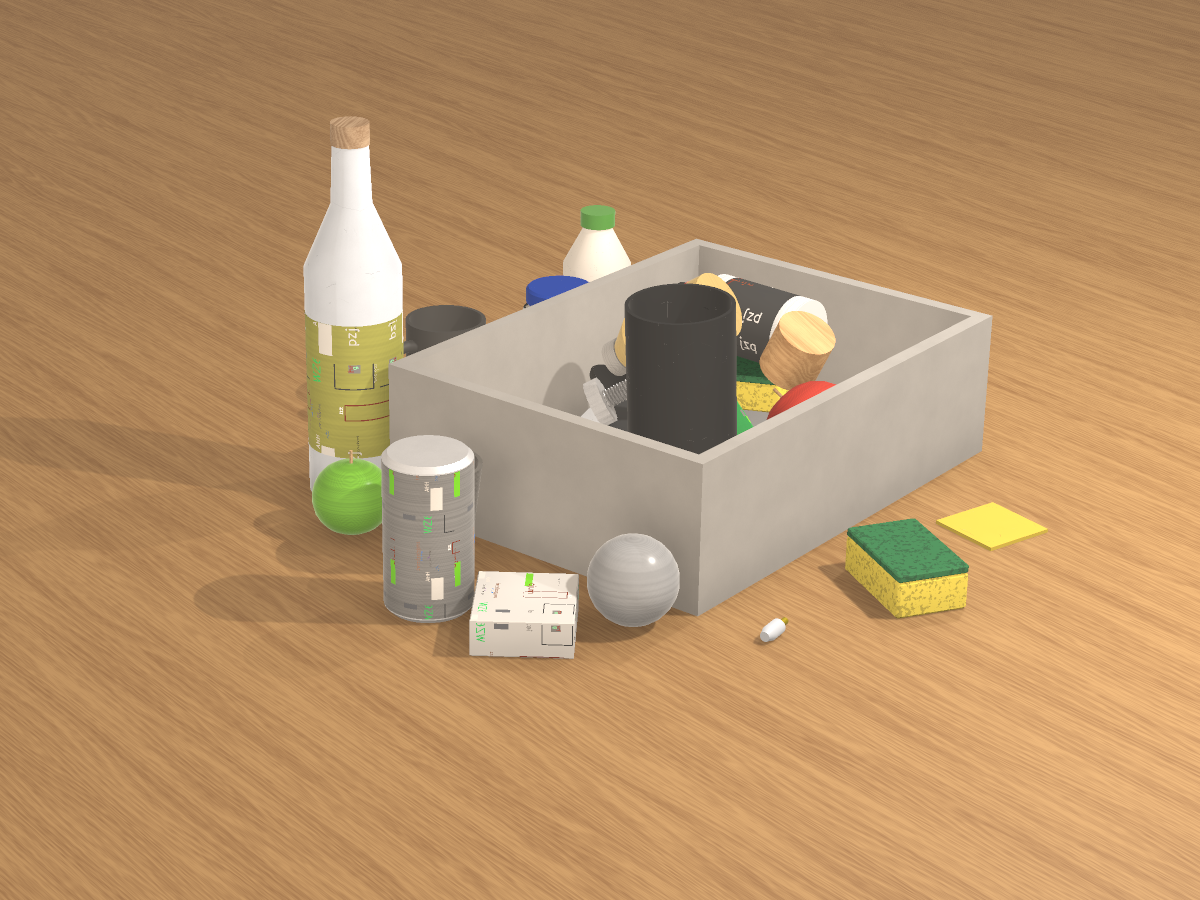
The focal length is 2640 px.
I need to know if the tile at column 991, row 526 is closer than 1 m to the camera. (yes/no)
no

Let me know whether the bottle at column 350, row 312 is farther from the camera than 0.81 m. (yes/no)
yes

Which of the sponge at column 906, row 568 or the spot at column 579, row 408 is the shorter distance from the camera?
the sponge at column 906, row 568

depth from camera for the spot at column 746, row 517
about 1.93 m

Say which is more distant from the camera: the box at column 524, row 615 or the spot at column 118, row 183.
the spot at column 118, row 183

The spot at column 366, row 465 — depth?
about 2.02 m

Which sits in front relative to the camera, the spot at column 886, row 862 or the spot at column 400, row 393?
the spot at column 886, row 862

